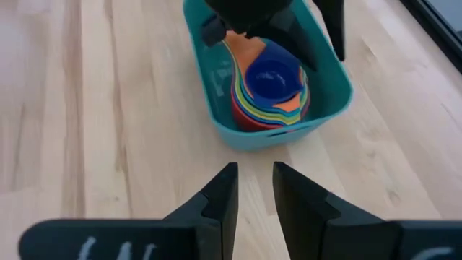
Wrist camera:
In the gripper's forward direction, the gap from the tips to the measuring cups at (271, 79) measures 144mm.
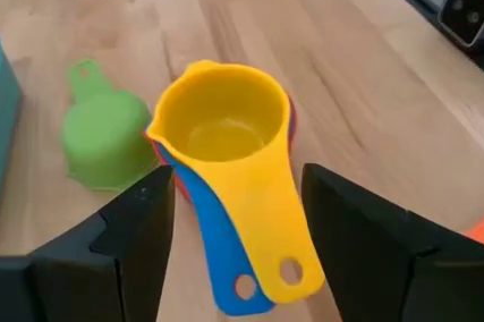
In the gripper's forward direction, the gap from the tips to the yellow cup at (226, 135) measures 126mm.
